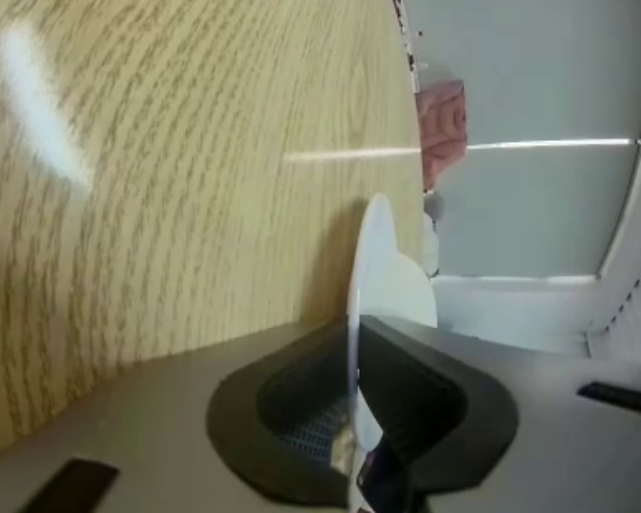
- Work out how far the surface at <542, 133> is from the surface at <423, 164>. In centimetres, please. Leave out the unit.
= 107.5
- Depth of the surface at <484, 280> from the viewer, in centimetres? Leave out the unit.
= 264.3
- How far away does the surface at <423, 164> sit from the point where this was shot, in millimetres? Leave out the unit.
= 1581
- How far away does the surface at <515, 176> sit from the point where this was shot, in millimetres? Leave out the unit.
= 1681
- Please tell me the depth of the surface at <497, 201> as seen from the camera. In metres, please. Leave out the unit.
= 1.916
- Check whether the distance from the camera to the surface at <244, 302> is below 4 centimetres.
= No
